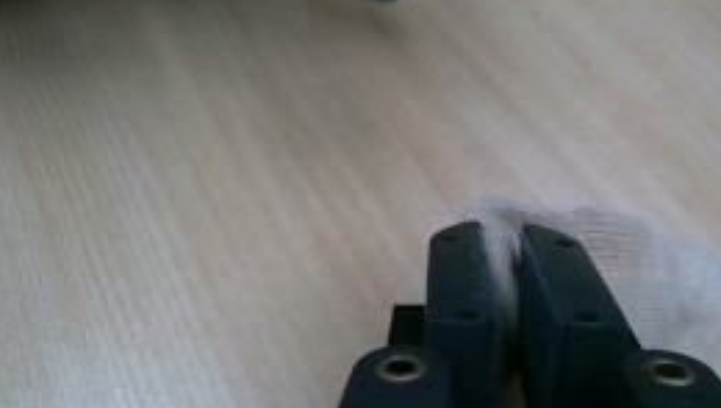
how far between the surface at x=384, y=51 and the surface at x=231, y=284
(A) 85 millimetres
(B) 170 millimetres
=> A
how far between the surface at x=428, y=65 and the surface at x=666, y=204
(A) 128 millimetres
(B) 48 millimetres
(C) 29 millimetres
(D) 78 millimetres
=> D
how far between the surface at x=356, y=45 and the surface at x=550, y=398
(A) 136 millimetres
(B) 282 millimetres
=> A
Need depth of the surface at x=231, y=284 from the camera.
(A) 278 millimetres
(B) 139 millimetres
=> B
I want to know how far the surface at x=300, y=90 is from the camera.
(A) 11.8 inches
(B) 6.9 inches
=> B
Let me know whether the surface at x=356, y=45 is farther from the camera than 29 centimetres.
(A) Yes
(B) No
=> B
